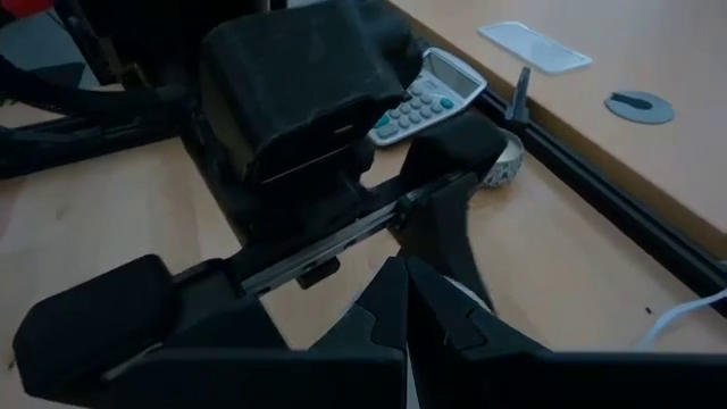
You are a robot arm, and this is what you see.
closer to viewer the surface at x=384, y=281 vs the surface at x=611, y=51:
surface at x=384, y=281
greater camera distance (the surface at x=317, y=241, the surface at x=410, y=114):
surface at x=410, y=114
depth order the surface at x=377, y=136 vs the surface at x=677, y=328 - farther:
surface at x=377, y=136
